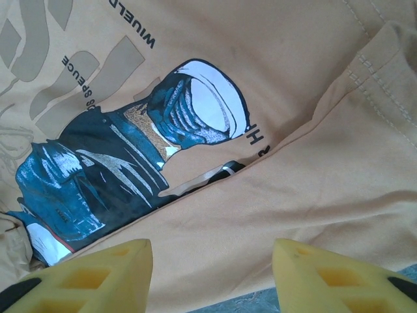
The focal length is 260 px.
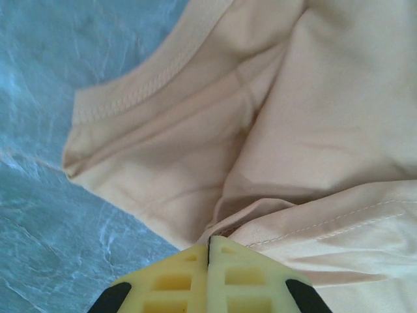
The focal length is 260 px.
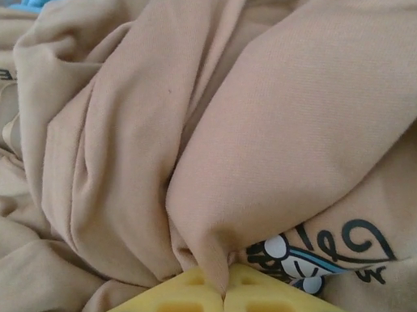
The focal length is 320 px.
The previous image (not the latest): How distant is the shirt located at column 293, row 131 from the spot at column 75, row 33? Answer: 106 millimetres.
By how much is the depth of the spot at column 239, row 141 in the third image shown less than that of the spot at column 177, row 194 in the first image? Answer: 107 millimetres.
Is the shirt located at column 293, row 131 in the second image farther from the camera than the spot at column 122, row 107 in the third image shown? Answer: Yes.
